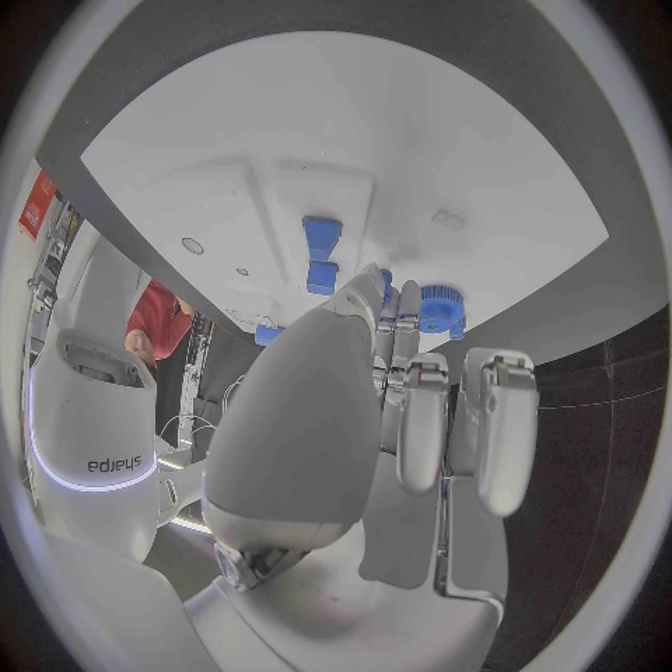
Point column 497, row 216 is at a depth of 8 centimetres.
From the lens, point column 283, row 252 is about 16 centimetres away.
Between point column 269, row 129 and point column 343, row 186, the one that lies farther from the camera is point column 343, row 186.
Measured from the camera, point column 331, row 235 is 11 centimetres away.
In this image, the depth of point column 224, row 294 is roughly 25 centimetres.
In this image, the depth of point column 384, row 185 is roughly 9 centimetres.
